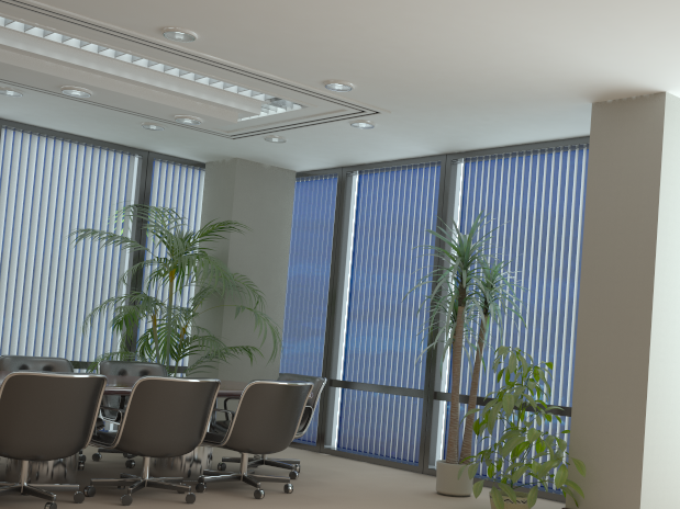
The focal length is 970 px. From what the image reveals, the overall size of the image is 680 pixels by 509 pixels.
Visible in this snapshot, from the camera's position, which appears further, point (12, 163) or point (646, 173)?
point (12, 163)

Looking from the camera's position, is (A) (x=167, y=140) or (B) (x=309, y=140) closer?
(B) (x=309, y=140)

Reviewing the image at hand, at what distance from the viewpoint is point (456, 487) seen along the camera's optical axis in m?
7.65

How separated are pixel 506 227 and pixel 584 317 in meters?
2.08

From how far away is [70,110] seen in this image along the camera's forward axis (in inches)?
347

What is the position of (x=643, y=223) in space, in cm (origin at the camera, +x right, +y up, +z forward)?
(208, 22, 654)

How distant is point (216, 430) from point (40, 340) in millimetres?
2557

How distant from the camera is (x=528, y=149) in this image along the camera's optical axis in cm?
848

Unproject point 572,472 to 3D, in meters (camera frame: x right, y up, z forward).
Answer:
(1.65, -1.54, 6.71)

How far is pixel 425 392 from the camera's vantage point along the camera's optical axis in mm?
9059

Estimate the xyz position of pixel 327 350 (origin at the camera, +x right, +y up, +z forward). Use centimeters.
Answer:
(-12, -102, 1021)

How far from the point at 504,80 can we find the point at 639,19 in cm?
149

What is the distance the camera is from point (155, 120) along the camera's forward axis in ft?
29.1

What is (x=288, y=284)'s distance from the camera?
11.1 m

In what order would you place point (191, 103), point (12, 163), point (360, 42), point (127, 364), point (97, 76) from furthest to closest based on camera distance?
point (12, 163) > point (127, 364) > point (191, 103) > point (97, 76) > point (360, 42)

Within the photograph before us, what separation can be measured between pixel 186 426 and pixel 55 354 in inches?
150

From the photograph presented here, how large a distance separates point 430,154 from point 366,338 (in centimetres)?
201

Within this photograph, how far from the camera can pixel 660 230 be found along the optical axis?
6477 mm

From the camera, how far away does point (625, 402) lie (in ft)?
21.2

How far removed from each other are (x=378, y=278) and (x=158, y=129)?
2.63 m

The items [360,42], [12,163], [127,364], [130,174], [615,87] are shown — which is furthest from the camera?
[130,174]

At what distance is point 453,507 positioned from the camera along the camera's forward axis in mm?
7139
